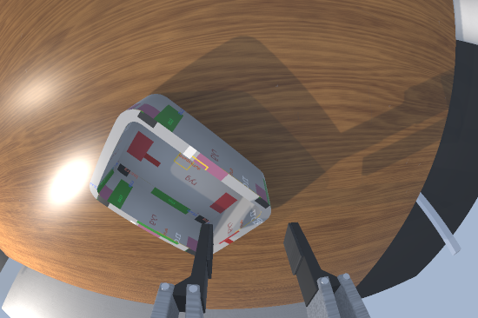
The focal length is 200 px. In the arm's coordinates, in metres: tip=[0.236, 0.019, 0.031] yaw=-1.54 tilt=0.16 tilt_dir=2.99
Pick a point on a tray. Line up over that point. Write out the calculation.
Tray: at (176, 182)
Going straight down, the gripper lands at: (249, 228)
Error right in the image ≈ -0.064 m
Error up in the image ≈ 0.018 m
Image right, in the arm's axes = (cos(yaw), sin(yaw)) = (cos(-1.54), sin(-1.54)) = (0.031, -1.000)
Image up, in the arm's axes = (-sin(yaw), cos(yaw)) = (1.000, 0.031)
Move = error right × image right + error up × image up = -0.064 × (0.031, -1.000) + 0.018 × (1.000, 0.031) = (0.016, 0.065) m
Target = tip + move = (0.236, 0.019) + (0.016, 0.065) = (0.252, 0.084) m
Length of the move = √(0.016² + 0.065²) = 0.067 m
Already lined up (within 0.02 m)? 0.067 ≥ 0.02, so no
